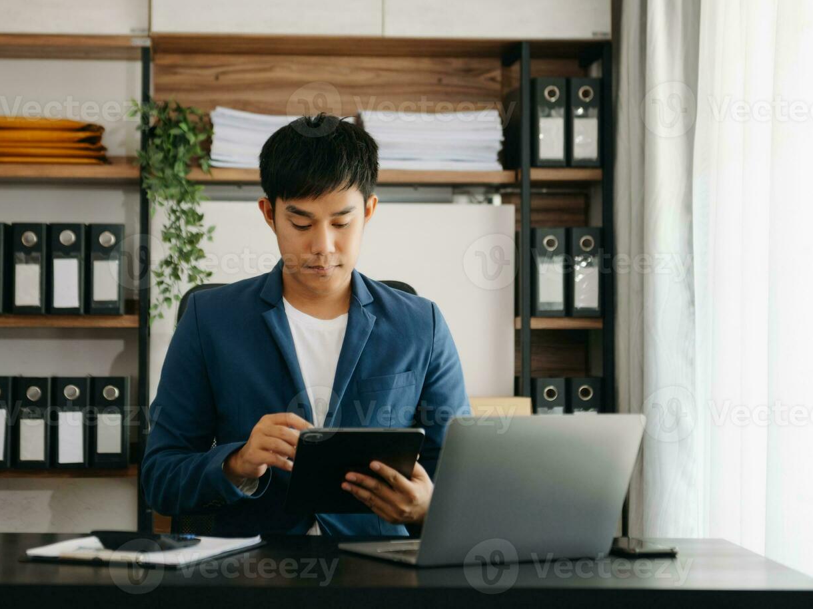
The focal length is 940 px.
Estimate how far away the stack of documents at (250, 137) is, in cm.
286.9
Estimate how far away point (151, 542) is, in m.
1.197
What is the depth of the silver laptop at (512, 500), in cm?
111.1
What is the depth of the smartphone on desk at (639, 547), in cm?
123.1
